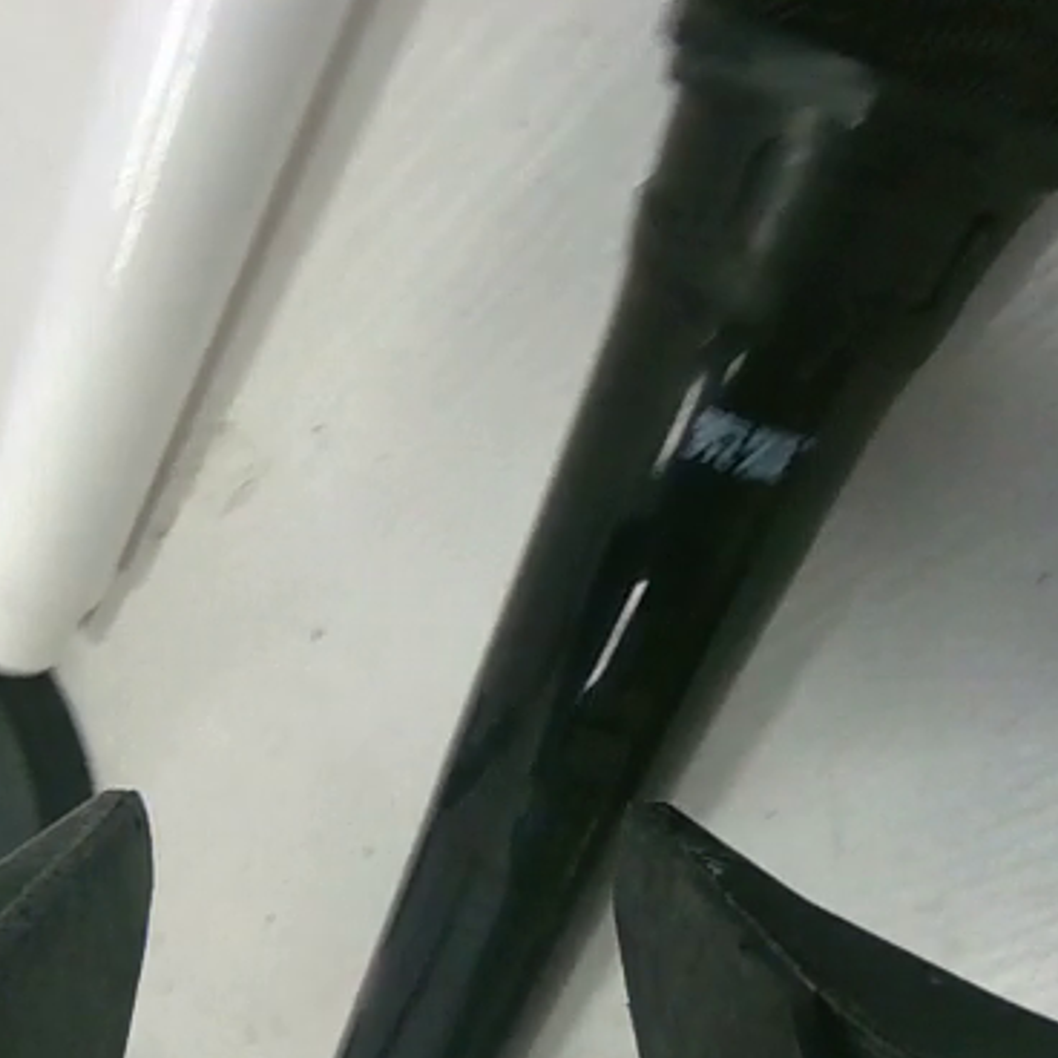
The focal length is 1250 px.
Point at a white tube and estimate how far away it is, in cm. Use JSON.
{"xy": [222, 50], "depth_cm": 18.7}
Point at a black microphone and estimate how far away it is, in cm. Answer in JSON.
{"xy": [884, 96], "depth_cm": 12.6}
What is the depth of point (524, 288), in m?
0.203
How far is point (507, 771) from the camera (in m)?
0.188
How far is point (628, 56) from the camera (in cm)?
18.3
